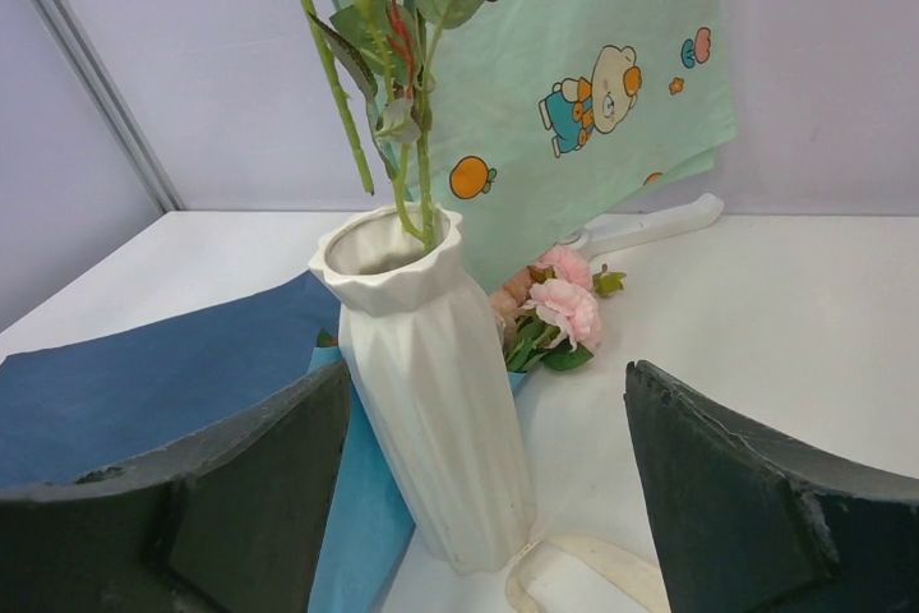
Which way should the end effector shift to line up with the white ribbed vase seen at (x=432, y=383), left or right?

Left, no doubt.

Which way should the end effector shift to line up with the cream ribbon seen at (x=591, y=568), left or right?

Right, no doubt.

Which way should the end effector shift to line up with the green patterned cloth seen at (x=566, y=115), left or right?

Right, no doubt.

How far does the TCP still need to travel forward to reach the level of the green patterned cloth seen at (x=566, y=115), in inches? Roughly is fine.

It's 13in.

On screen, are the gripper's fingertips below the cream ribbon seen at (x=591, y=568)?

No.

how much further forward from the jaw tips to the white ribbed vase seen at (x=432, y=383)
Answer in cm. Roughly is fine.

Around 5cm forward.

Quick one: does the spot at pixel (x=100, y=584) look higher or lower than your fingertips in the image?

In the image, the spot at pixel (x=100, y=584) appears lower than the fingertips.

